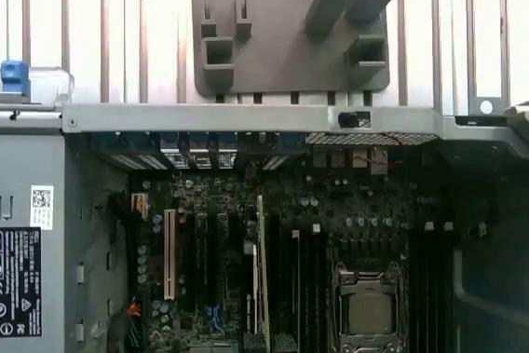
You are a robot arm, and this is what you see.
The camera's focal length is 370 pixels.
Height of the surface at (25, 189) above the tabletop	16.3 cm
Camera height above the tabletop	38.4 cm
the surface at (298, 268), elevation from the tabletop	1.9 cm
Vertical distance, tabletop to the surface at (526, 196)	11.0 cm
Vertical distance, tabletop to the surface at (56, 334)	16.1 cm
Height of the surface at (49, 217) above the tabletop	16.2 cm
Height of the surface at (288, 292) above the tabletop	1.8 cm
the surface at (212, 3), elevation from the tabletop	2.3 cm
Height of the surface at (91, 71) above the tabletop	0.0 cm
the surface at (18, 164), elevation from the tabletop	16.3 cm
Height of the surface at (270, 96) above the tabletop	0.0 cm
